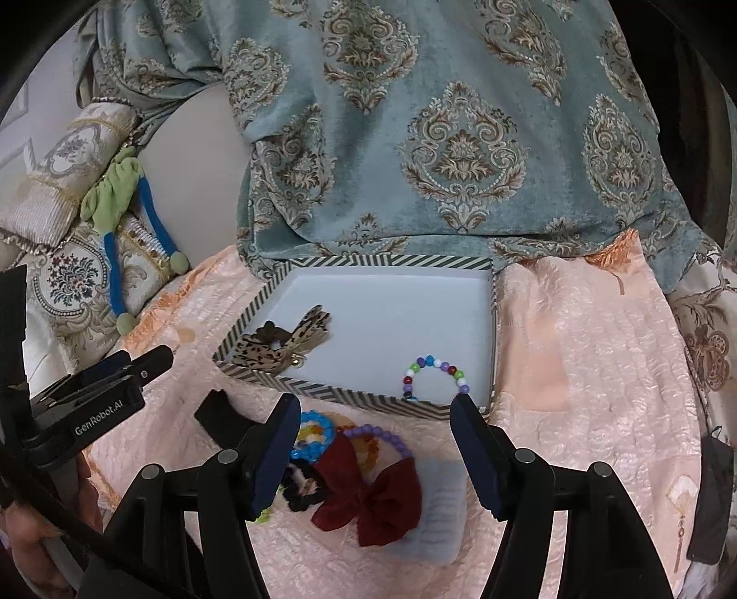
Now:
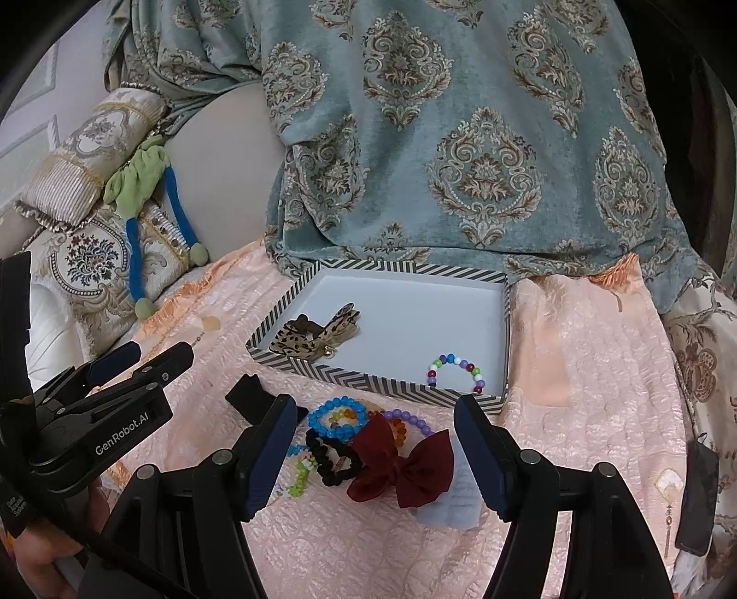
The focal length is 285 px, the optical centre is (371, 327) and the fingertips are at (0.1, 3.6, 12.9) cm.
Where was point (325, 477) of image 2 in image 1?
[291, 502]
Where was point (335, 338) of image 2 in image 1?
[303, 345]
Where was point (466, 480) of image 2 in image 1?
[439, 511]
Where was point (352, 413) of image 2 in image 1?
[320, 429]
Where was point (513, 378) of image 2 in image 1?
[502, 382]
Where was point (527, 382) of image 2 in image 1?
[518, 385]
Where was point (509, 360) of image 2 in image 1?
[497, 360]
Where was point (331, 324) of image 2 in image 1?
[298, 330]
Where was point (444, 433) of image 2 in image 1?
[409, 462]
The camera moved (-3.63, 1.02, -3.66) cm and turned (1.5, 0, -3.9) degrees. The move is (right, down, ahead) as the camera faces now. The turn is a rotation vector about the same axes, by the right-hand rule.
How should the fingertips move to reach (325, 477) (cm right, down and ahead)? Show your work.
Match in image 1: (291, 502)
Lens distortion: too large to triangulate
Estimated depth ≈ 23.7 cm
Right of the camera ≈ -4.3 cm
Down from the camera ≈ 14.0 cm
From the fingertips = (right, down, depth) - fingertips = (-4.3, 14.0, 23.7) - (0.1, 3.6, 12.9) = (-4.4, 10.4, 10.8) cm
Between the fingers? no
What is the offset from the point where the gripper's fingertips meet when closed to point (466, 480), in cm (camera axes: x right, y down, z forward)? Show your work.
Match in image 1: (439, 511)
Lens distortion: too large to triangulate
Estimated depth ≈ 19.0 cm
Right of the camera ≈ 7.4 cm
Down from the camera ≈ 11.9 cm
From the fingertips = (right, down, depth) - fingertips = (7.4, 11.9, 19.0) - (0.1, 3.6, 12.9) = (7.3, 8.3, 6.1) cm
Between the fingers? no
